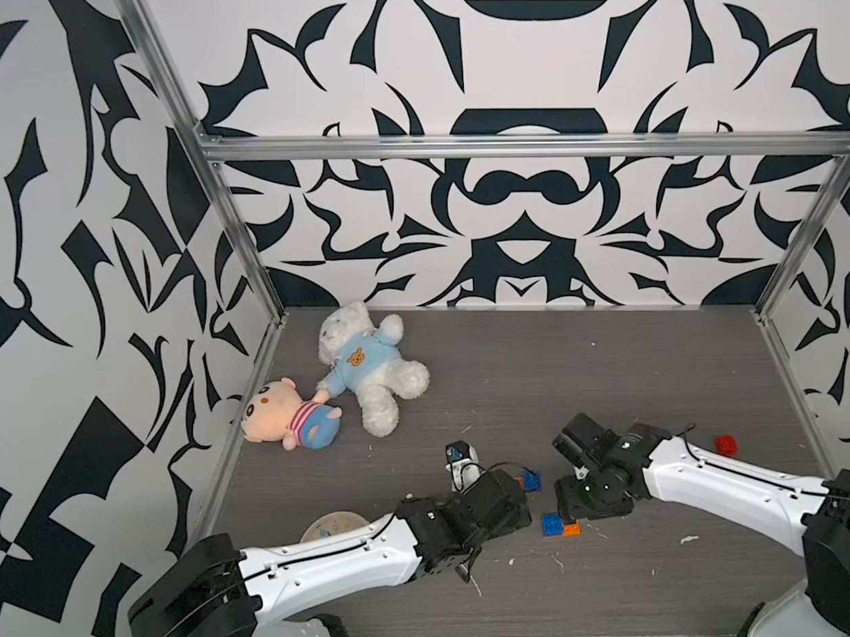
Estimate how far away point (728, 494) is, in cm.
52.6
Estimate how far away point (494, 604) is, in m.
0.818
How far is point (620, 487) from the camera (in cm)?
62.0
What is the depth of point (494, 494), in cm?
62.1
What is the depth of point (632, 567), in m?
0.857
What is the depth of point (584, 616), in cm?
81.1
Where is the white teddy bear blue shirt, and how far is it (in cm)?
(376, 374), 101.6 cm
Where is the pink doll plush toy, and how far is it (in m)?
(314, 424), 0.938 m
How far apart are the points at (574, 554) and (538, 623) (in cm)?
12.5
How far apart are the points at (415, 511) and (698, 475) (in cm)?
31.7
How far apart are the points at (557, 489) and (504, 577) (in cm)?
18.8
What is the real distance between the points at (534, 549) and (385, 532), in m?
0.399
